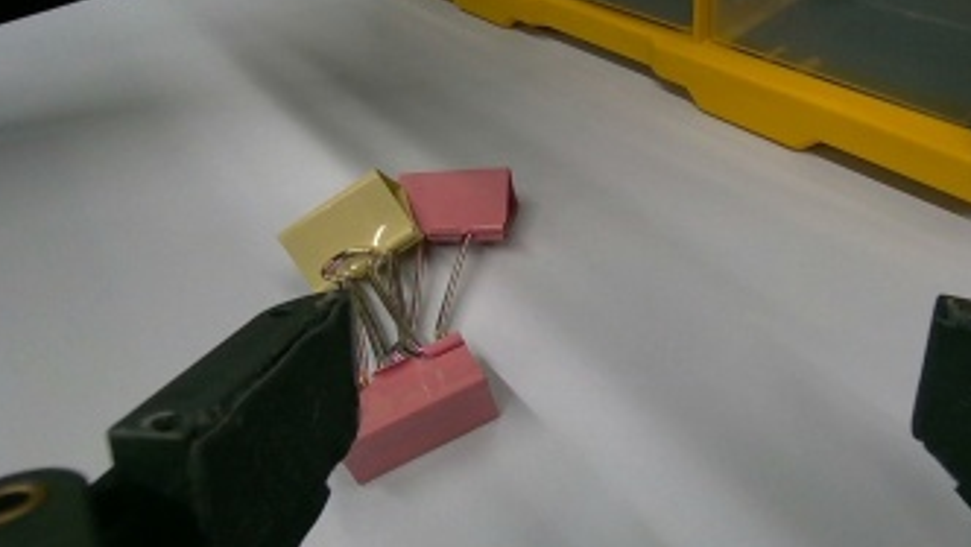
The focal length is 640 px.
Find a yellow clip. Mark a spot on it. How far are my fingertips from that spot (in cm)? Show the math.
Where the fingertips would meet: pixel (622, 306), depth ~ 11.2 cm
Yellow clip: pixel (349, 229), depth ~ 21.4 cm
Ahead = object depth - fingertip depth = 21.4 - 11.2 = 10.2 cm
Right of the fingertips ~ -8.4 cm
Down from the fingertips ~ -2.0 cm
Distance = sqrt(ahead**2 + right**2 + down**2) = sqrt(10.2**2 + (-8.4)**2 + (-2.0)**2) = 13.4 cm
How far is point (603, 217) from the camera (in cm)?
23.3
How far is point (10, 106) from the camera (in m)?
0.372
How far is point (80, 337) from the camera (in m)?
0.225
